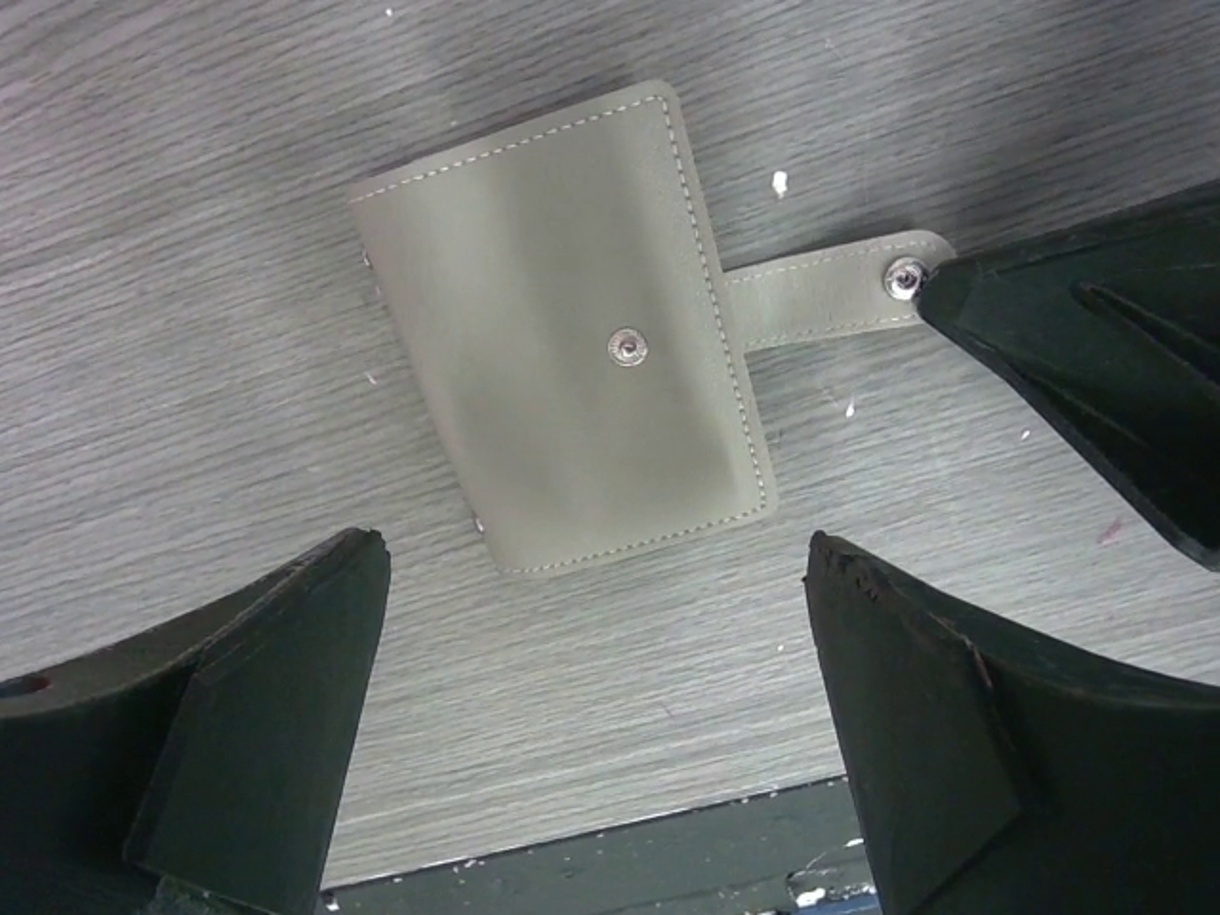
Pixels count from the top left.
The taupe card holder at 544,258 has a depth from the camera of 16.8 cm.
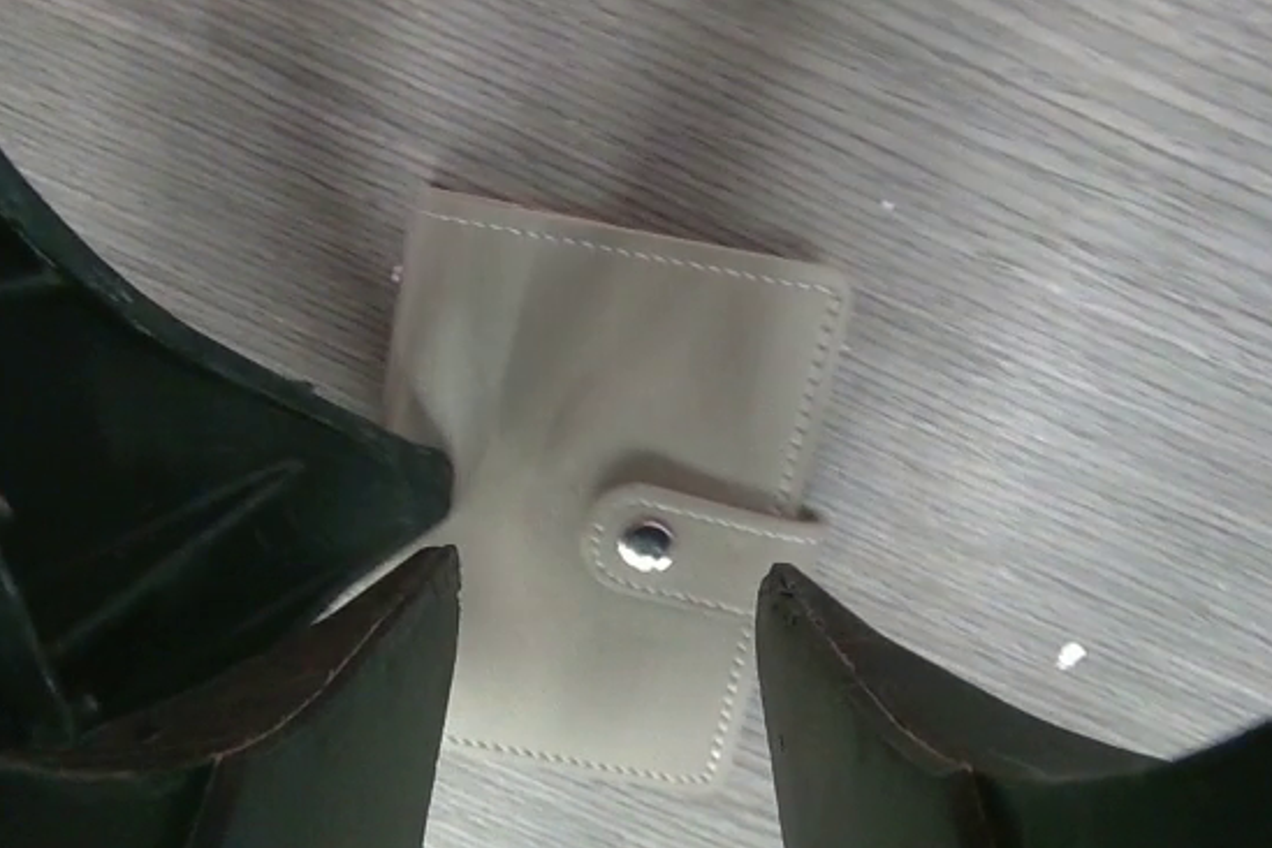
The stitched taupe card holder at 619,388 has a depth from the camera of 17.1 cm.
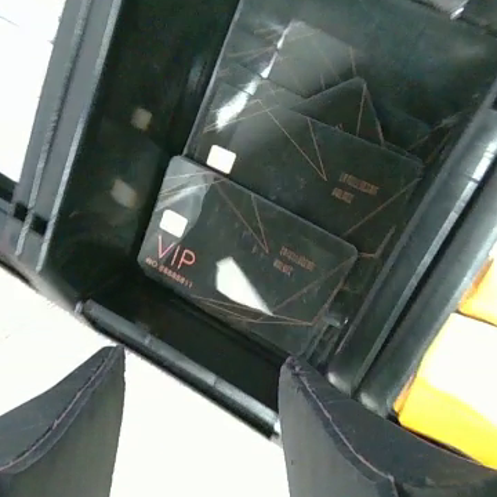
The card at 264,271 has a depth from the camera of 22.4 cm.
